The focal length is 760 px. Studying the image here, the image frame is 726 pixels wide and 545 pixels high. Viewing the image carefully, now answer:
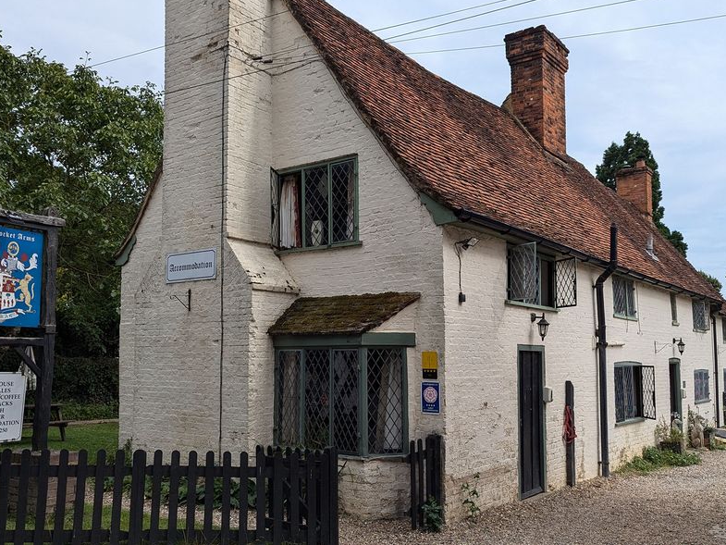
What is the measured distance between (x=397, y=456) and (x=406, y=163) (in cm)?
392

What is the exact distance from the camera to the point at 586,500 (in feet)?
39.1

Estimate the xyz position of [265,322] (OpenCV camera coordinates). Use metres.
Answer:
(-1.39, 0.72, 10.89)

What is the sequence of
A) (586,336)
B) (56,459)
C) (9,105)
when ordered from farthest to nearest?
(9,105), (586,336), (56,459)

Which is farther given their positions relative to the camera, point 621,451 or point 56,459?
point 621,451

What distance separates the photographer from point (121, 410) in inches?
491

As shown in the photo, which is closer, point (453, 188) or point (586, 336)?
point (453, 188)

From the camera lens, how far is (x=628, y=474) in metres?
14.8

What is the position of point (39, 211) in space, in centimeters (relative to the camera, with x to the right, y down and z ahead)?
(-835, -157, 1955)

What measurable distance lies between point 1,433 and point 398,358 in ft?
16.0

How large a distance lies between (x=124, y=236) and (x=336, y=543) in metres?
15.5

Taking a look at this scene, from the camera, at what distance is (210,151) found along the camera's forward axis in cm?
1148

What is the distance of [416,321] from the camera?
10.2 metres

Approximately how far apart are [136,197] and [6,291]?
561 inches

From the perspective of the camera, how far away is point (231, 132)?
11.3m

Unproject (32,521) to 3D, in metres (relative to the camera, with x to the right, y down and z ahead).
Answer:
(-3.73, 2.81, 8.57)

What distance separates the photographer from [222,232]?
11.2m

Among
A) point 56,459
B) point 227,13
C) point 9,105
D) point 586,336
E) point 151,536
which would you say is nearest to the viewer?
point 151,536

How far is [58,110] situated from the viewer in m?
21.8

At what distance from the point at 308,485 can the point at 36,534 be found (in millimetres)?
2659

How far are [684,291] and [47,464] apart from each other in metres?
16.6

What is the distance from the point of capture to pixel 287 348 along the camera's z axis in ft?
35.3

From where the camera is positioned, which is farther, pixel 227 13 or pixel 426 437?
pixel 227 13
